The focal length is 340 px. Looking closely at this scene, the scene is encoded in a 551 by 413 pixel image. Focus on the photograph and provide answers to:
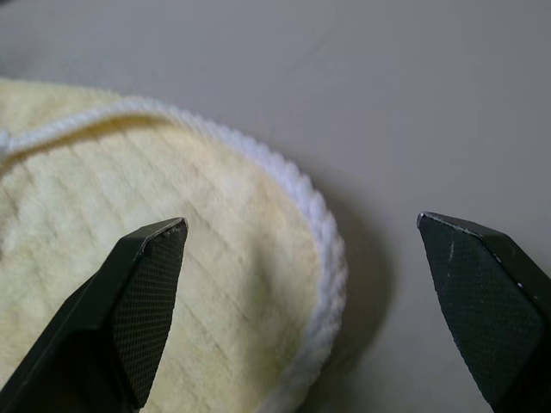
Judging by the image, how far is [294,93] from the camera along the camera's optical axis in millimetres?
171

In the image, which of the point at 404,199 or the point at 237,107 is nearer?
the point at 404,199

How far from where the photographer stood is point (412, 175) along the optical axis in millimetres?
131

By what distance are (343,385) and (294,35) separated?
17.9 cm

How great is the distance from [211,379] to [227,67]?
16.2cm

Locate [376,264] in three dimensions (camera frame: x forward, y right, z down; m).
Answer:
(0.117, 0.036, 0.020)

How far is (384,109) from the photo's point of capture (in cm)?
15.2

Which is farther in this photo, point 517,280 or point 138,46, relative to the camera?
point 138,46

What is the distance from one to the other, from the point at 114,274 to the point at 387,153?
11.3 cm

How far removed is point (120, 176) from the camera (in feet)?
0.515

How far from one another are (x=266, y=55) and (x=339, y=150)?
0.274ft

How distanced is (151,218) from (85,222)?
33 mm

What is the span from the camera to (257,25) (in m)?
0.210

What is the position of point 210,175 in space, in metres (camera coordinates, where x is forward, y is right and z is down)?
(0.144, -0.026, -0.013)

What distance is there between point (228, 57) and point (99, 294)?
0.174 m

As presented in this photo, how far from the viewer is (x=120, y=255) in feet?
0.231

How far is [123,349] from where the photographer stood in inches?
2.41

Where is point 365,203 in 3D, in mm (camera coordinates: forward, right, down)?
(130, 36, -1)

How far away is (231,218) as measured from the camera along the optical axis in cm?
13.2

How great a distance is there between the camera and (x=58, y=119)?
0.188m

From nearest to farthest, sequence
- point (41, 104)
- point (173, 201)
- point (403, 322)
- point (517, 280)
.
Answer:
1. point (517, 280)
2. point (403, 322)
3. point (173, 201)
4. point (41, 104)

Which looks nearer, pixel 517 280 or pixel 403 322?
pixel 517 280

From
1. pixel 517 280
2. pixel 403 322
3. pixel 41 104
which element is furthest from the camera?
pixel 41 104
